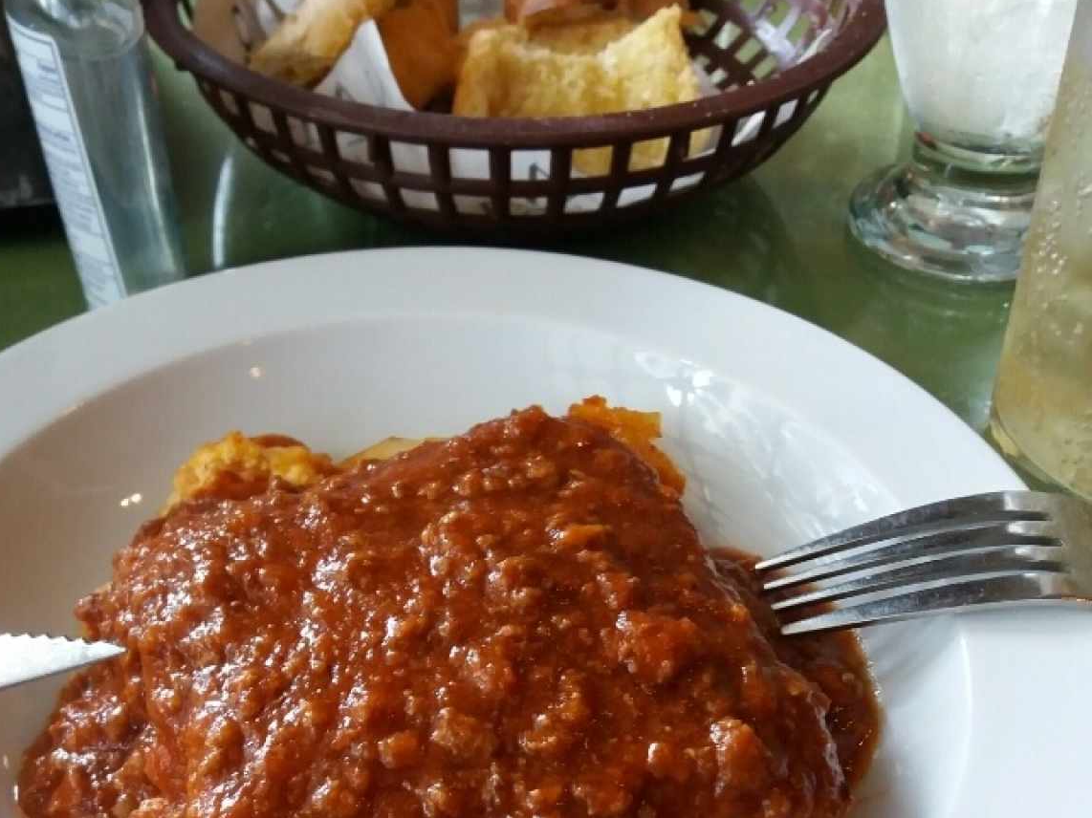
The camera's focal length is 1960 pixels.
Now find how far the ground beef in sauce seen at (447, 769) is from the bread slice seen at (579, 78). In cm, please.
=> 24.8 centimetres
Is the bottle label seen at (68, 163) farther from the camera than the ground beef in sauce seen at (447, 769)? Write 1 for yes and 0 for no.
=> 1
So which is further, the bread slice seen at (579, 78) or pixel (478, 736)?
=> the bread slice seen at (579, 78)
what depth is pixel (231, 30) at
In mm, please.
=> 561 millimetres
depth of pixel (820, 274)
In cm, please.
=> 55.8 centimetres
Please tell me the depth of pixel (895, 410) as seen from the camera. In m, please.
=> 0.453 metres
